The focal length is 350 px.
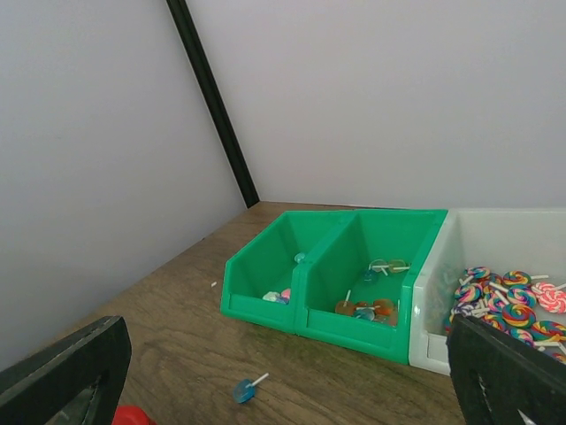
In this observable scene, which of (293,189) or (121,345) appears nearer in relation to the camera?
(121,345)

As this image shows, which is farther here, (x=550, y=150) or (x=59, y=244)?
(x=59, y=244)

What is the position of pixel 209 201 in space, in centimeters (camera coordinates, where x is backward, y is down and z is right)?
(-85.4, -2.7, -17.8)

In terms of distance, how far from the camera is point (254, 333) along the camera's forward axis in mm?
432

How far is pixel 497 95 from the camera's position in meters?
0.45

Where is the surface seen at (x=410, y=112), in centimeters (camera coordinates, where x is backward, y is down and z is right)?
(-53.8, -15.6, 20.3)

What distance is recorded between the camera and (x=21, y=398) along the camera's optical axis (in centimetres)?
5.9

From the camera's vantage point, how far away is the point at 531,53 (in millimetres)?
405

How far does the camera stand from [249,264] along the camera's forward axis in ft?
1.55

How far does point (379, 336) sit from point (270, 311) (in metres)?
0.13

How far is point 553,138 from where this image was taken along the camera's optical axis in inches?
17.00

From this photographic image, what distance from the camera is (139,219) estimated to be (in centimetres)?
73.5

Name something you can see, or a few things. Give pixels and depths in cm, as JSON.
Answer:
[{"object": "green bin", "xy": [256, 308], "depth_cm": 41.0}, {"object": "white bin", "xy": [428, 328], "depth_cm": 29.5}]

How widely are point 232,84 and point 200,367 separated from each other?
60.4cm

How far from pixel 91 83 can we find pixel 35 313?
17.25 inches

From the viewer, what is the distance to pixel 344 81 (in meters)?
0.59

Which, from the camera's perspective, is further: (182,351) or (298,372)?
(182,351)

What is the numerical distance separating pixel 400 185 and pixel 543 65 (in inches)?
10.43
